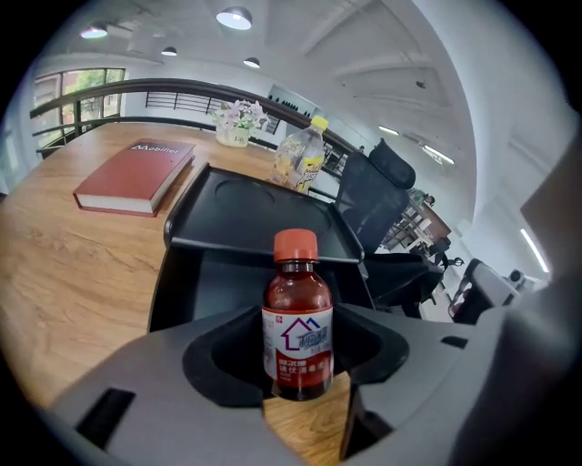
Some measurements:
How much farther into the scene does the spot at pixel x=378, y=211 lie than the small bottle at x=297, y=318? No need to be exact.
By about 66 centimeters.
From where this photo was taken, how far away is the spot at pixel x=380, y=145? No need to be exact.
The depth is 56 centimeters.
Tell me which of the spot at pixel x=374, y=215 and the spot at pixel x=418, y=271 is more distant from the lens.
I'd go with the spot at pixel x=374, y=215.
how much further back is the spot at pixel x=372, y=250 compared to the spot at pixel x=257, y=112
No need to be exact.
That's about 44 centimeters.
Give me the depth of the spot at pixel x=367, y=228. No need to be exact.
It's 76 centimeters away.
